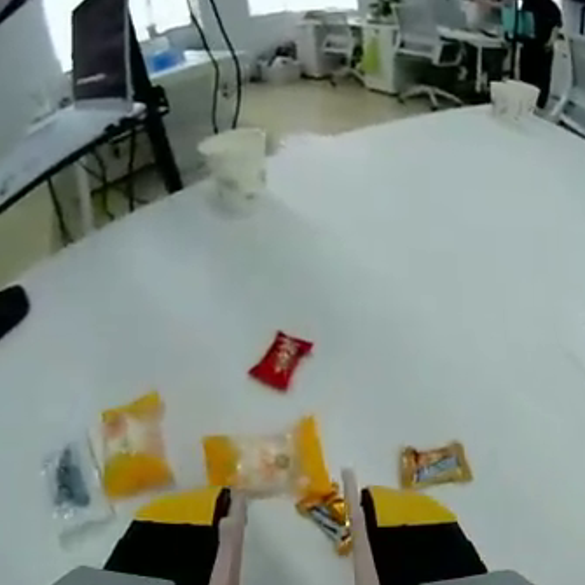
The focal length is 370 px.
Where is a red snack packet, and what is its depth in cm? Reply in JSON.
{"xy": [280, 360], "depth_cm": 25.6}
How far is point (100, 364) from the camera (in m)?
0.28
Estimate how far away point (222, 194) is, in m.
0.39
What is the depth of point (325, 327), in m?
0.29
